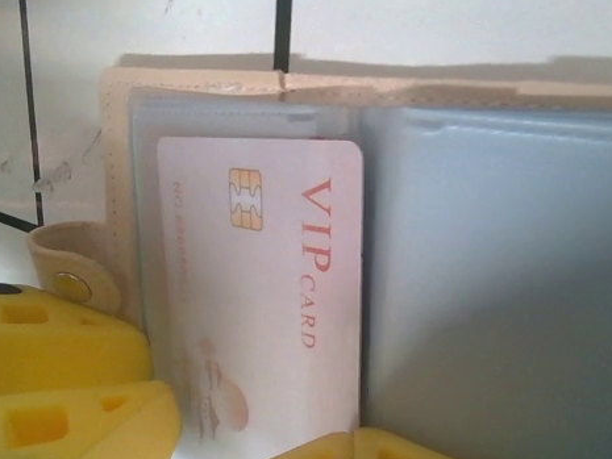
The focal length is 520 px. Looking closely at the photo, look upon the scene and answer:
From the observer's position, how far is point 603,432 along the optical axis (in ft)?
0.211

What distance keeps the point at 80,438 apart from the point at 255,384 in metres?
0.033

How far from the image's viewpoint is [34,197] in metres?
0.172

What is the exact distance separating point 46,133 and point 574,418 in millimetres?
157

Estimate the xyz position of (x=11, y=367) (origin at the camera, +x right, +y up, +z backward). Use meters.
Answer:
(-0.067, -0.032, -0.121)

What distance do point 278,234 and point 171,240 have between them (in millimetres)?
33

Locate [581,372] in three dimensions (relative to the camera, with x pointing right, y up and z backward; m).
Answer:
(0.036, -0.019, -0.065)

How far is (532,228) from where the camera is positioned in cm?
6.7

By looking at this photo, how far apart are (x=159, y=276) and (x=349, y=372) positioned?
0.055 m

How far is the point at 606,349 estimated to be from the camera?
0.063m

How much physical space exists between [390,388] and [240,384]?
0.121 feet

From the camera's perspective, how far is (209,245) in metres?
0.108

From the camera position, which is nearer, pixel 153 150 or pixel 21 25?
pixel 153 150

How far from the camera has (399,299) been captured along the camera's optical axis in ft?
0.265

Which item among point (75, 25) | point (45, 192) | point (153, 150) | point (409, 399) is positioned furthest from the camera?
point (45, 192)

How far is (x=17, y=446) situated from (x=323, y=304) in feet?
0.196

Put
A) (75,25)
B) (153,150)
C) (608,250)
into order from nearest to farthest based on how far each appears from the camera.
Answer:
(608,250) → (153,150) → (75,25)

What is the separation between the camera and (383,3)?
87 millimetres

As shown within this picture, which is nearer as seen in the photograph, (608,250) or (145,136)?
(608,250)

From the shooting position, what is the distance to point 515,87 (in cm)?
7.5

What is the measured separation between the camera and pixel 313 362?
0.306ft

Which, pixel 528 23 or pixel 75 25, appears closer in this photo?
pixel 528 23

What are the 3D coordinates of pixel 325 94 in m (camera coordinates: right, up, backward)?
(0.004, 0.024, -0.093)
